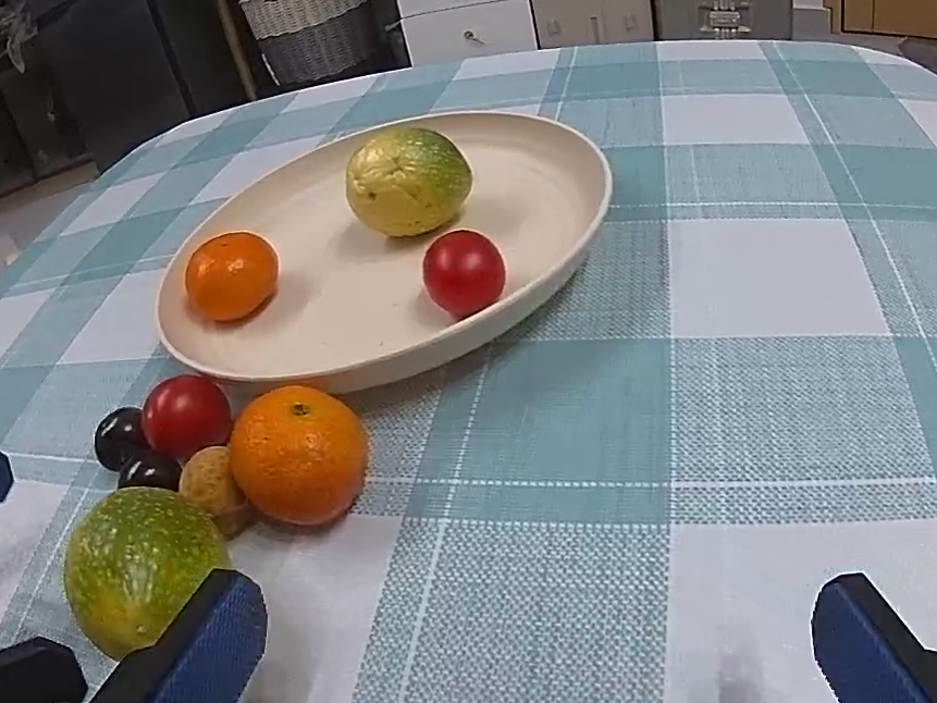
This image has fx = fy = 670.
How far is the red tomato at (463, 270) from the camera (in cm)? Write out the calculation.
Actual size ~ 2.9 cm
Endpoints: (428, 291), (499, 251)
Apparent size = sqrt((499 - 428)**2 + (291 - 251)**2) = 81 px
Depth = focal length * actual size / apparent size = 670 * 2.9 / 81 = 24.0 cm
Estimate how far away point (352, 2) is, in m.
1.67
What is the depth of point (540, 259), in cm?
26.2
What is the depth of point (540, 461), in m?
0.20
